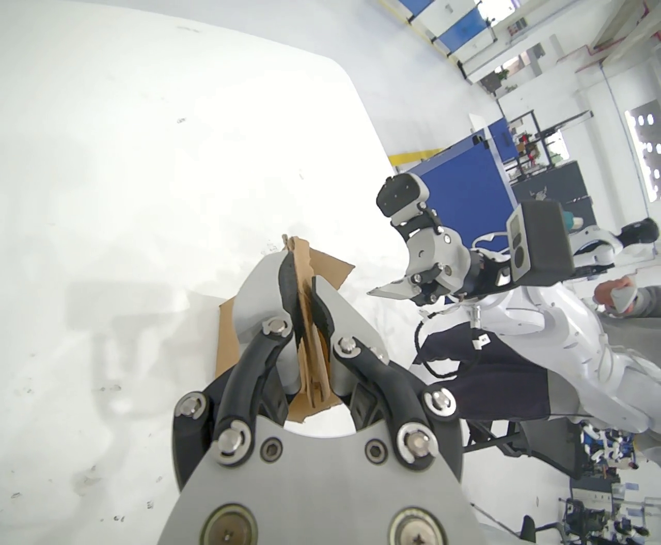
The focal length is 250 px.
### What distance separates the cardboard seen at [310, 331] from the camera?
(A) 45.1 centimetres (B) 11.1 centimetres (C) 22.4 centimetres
(B)

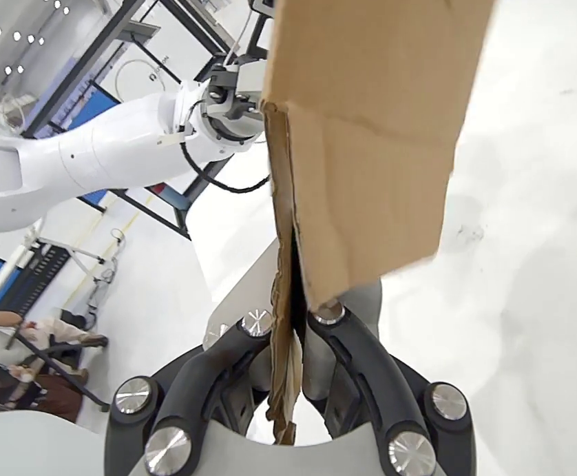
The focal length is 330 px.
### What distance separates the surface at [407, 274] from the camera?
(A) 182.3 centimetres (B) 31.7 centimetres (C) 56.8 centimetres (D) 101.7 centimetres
(B)

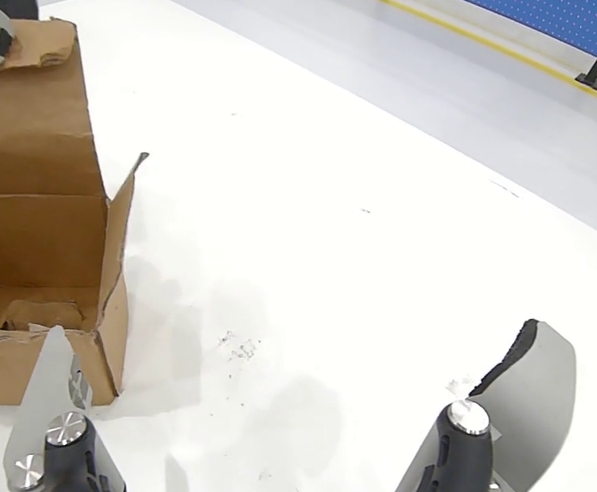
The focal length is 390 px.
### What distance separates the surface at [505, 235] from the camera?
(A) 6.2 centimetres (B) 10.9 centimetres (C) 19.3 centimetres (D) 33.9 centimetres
(D)

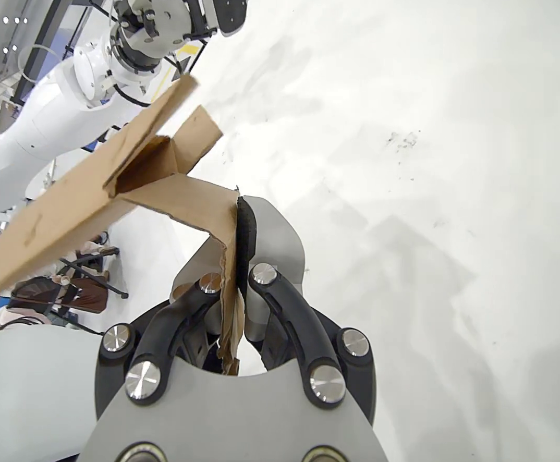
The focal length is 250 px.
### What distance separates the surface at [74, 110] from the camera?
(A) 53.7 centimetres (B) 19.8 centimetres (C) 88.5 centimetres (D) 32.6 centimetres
(D)

